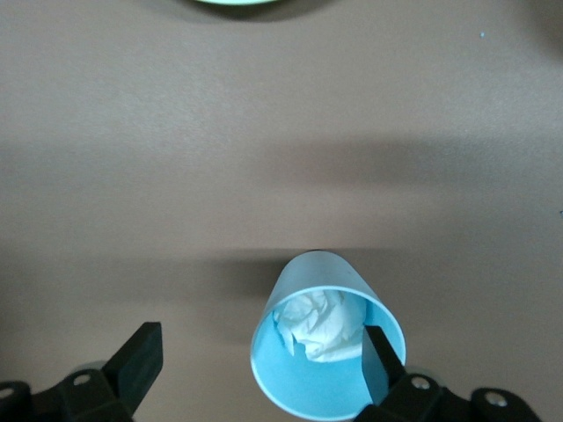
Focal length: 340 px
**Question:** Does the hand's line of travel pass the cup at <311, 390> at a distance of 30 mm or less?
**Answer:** no

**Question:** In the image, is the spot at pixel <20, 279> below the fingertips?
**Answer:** no

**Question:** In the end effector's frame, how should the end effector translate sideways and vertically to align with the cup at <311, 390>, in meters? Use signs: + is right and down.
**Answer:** 0.026, 0.038

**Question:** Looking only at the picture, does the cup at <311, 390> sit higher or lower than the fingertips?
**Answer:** lower

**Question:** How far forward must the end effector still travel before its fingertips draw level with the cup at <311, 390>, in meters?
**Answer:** 0.021

